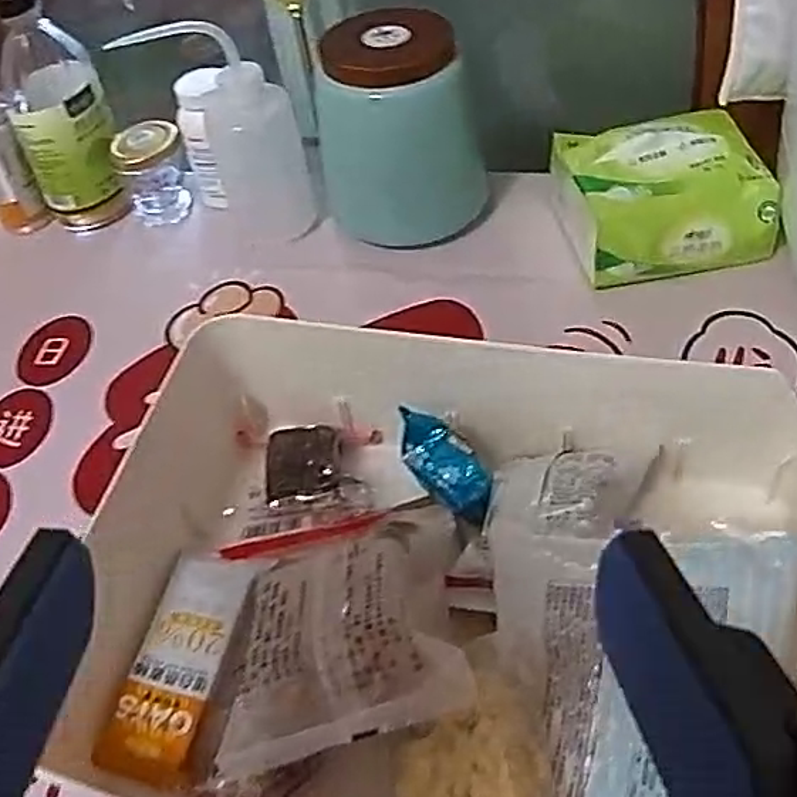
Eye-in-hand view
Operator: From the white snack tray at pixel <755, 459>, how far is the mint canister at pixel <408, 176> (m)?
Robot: 0.269 meters
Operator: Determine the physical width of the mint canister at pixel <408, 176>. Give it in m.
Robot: 0.095 meters
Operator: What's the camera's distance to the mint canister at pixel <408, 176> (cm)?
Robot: 53.5 centimeters
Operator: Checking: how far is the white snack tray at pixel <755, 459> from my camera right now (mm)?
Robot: 383 millimeters
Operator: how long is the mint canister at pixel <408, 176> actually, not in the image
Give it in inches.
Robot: 6.1 inches
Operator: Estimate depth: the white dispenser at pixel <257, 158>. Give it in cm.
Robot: 56.1 centimeters
